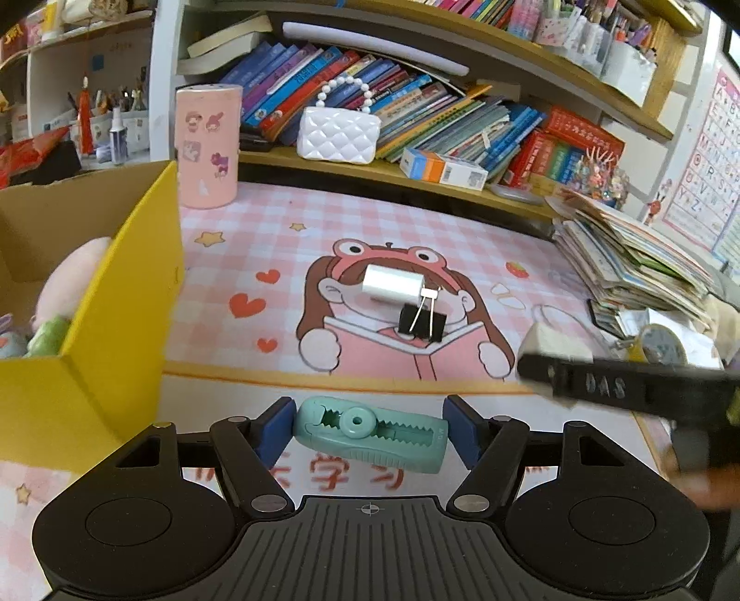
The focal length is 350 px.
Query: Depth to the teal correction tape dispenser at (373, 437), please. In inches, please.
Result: 4.8 inches
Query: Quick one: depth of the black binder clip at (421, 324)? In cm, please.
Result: 30.3 centimeters
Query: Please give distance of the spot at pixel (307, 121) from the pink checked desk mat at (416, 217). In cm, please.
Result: 22.1 centimeters
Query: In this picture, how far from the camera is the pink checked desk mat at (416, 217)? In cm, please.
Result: 50.1 centimeters
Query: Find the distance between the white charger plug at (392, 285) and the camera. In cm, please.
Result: 29.3 centimeters
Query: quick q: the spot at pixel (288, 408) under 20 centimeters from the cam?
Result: yes
